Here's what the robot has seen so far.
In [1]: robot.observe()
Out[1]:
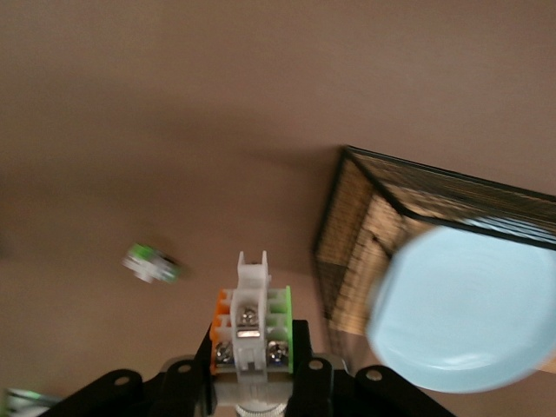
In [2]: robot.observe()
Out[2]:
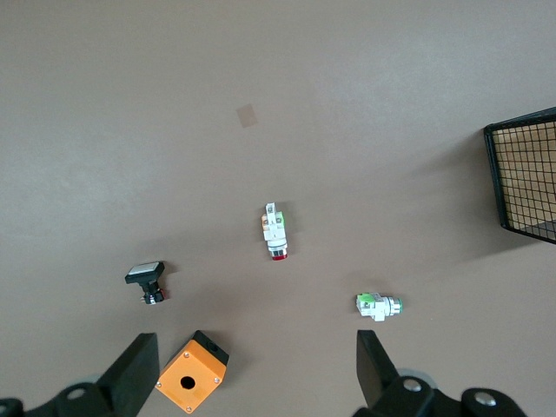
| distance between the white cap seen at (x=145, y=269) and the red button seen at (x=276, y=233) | 8.1 inches. |
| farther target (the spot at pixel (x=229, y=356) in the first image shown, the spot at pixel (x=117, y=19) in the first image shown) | The spot at pixel (x=117, y=19) in the first image shown. |
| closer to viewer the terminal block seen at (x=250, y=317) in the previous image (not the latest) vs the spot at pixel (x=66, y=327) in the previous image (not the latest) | The terminal block seen at (x=250, y=317) in the previous image (not the latest). |
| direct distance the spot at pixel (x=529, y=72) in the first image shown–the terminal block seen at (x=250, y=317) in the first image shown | 17.9 inches. |
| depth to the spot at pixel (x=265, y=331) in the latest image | 21.5 inches. |
